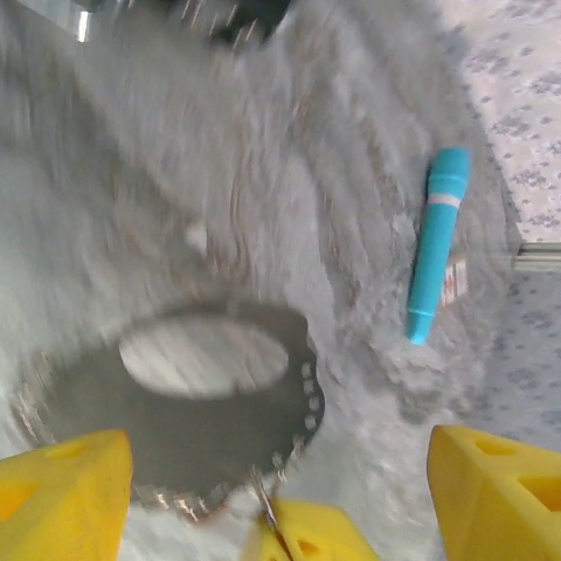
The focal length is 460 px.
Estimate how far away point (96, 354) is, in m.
0.284
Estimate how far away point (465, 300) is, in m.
0.666
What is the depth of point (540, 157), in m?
0.692
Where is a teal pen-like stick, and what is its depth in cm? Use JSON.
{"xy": [445, 186], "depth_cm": 53.6}
